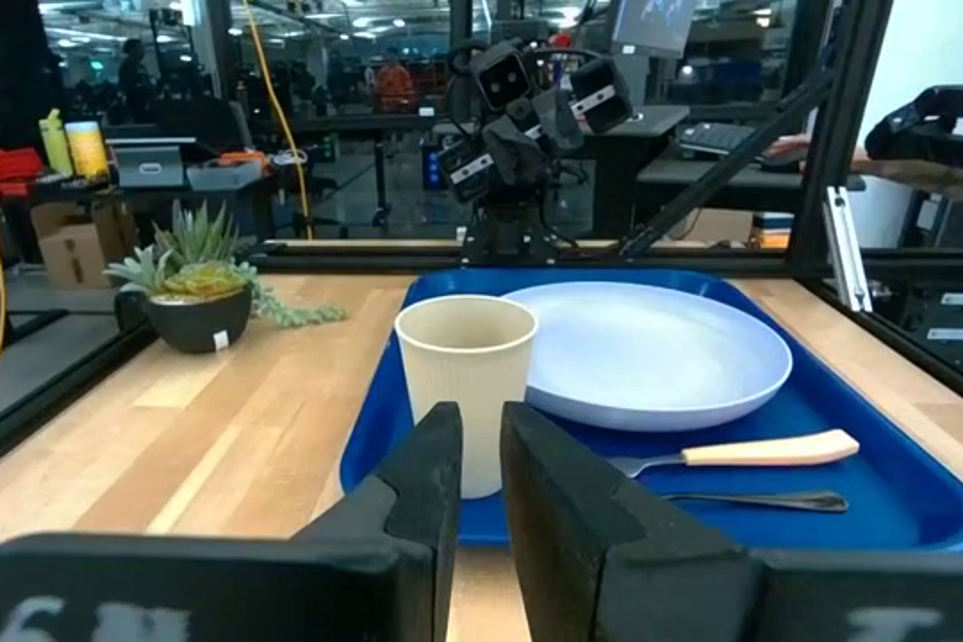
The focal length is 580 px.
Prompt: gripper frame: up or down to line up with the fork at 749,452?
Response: Down

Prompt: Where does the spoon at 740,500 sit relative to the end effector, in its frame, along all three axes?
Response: Right by 17.8 centimeters, down by 15.8 centimeters, forward by 19.1 centimeters

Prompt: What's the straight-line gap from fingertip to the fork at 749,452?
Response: Around 33.0 centimeters

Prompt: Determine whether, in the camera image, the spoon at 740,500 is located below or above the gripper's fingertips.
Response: Below

